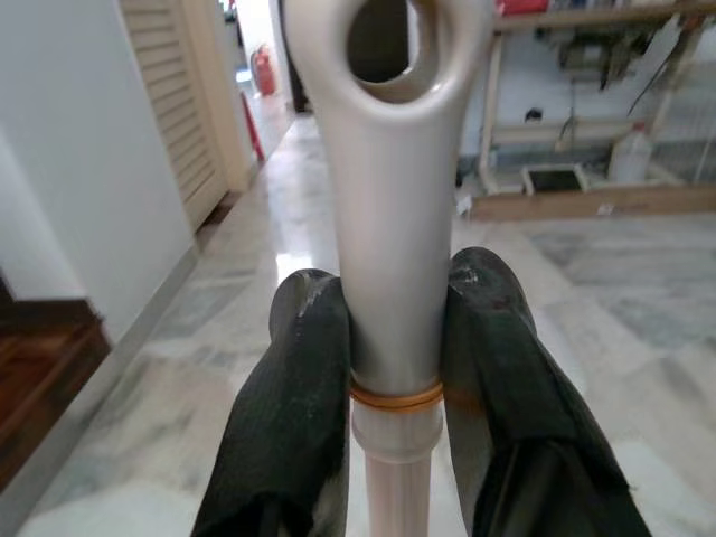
Would you say the spot at pixel (188, 454) is behind the broom handle @ (392, 224), depth-wise, from the camera's view? -> yes
Depth reading at the spot at pixel (66, 496)? (Unit: cm) -> 88.5 cm
Give me the depth of the spot at pixel (263, 370). (Unit: cm) -> 6.6 cm
The spot at pixel (659, 491) is how far from the camera? (Unit: cm) -> 81.8 cm
Along the viewing direction, how far away is the spot at pixel (695, 413)? (Unit: cm) -> 93.0 cm
quick check: the spot at pixel (360, 398) or the spot at pixel (71, 451) closer to cam? -> the spot at pixel (360, 398)
how far is it the spot at pixel (188, 454) to the broom handle @ (392, 224)
(Unit: cm) -> 101.4 cm
What's the length of the vector from the spot at pixel (360, 398) to the spot at pixel (659, 491)? (Unit: cm) -> 97.8 cm
